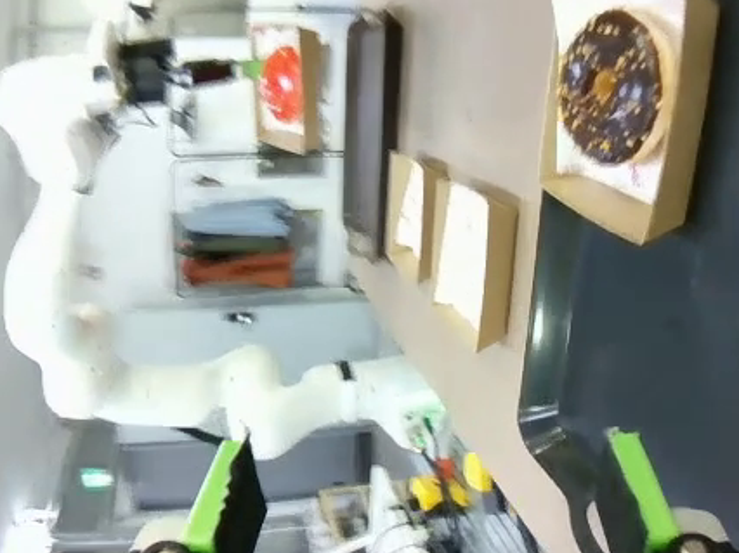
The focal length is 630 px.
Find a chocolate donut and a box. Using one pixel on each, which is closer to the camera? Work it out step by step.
Chocolate donut: at (611, 78), depth ≈ 33.3 cm
Box: at (476, 221), depth ≈ 57.9 cm
Compare the depths: 33.3 < 57.9
Closer: chocolate donut
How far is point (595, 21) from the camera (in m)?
0.341
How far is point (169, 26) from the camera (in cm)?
381.9
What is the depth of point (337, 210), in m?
4.498
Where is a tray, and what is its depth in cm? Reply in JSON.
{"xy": [738, 338], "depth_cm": 29.5}
